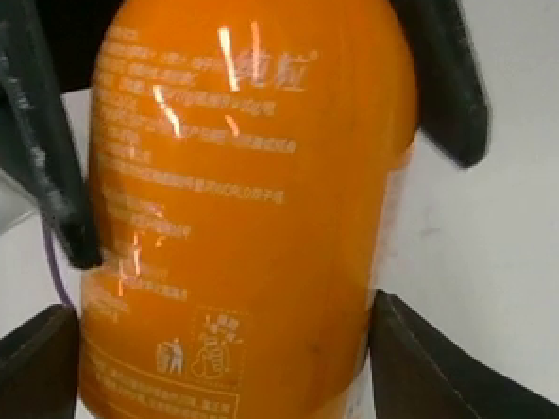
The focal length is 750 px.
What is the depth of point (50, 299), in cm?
94.1
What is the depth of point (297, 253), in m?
0.124
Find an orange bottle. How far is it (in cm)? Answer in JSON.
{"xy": [254, 85], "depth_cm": 11.7}
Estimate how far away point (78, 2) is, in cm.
18.2
